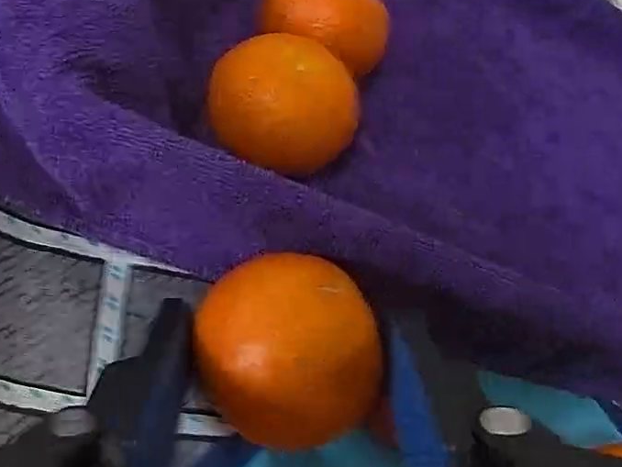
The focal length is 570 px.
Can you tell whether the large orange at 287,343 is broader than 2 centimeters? Yes
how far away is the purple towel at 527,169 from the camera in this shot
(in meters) I'd estimate 0.204 meters.
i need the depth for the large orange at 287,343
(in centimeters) 9.8 centimeters.
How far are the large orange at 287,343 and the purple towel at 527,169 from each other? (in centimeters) ~14.5 centimeters
